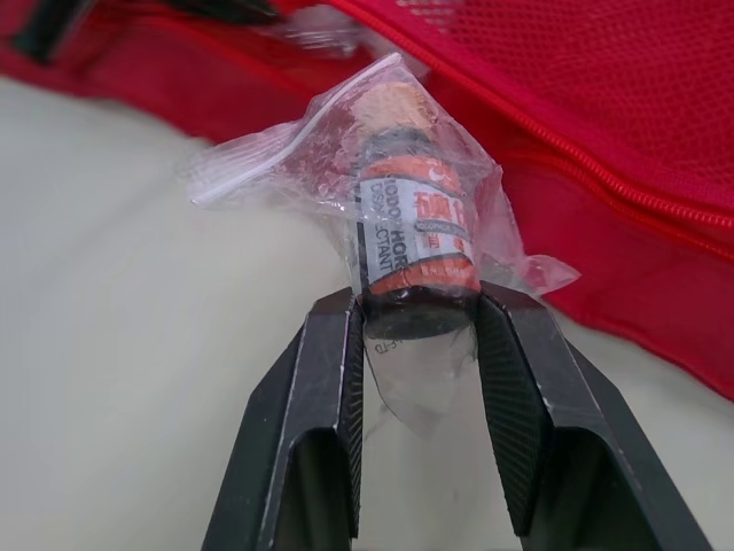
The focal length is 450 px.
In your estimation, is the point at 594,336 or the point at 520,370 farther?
the point at 594,336

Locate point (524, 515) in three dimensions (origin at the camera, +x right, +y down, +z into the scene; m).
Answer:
(0.023, 0.036, 0.066)

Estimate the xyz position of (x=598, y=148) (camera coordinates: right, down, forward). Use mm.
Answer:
(62, -33, 119)

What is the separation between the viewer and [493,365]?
0.08 meters

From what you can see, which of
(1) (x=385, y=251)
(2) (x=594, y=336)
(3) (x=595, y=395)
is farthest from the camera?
(2) (x=594, y=336)

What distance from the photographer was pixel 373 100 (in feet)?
0.35

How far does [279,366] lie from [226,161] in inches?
2.63

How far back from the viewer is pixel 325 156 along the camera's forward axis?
0.343 feet

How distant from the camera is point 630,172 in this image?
0.12 meters

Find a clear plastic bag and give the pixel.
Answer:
(408, 230)

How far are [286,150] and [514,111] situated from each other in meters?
0.07

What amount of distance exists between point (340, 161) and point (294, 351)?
0.05 m

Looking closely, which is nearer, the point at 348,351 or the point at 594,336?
the point at 348,351

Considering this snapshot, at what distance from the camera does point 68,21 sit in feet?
0.56

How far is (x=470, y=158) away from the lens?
0.346 feet

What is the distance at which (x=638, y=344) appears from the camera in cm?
13.4

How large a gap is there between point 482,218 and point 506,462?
0.06 metres

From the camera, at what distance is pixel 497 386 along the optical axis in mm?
75
